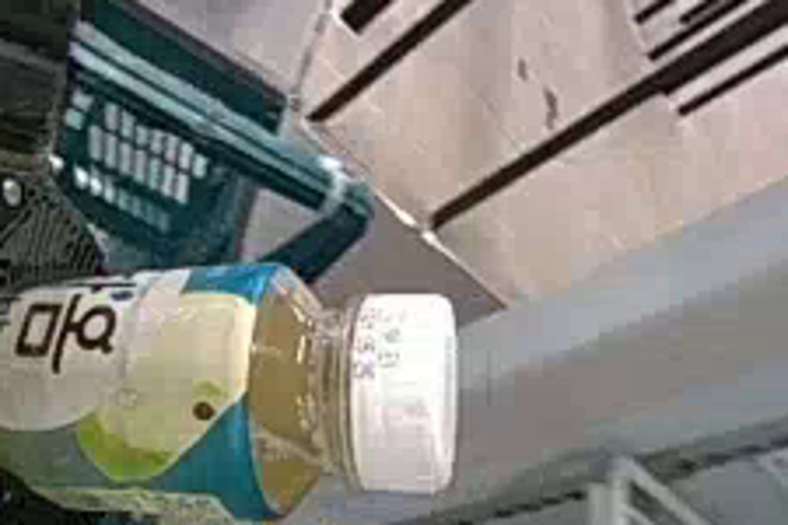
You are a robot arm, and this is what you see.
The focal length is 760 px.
(1) Seen from the camera, does reaching the bottle at (x=169, y=393) from its right put the hand between the white cap at (x=401, y=362) and the bottle at (x=169, y=393)?
Solution: Yes
(2) Cropping steadily from the right border, which object starts losing pixels first: the white cap at (x=401, y=362) or the bottle at (x=169, y=393)?
Solution: The white cap
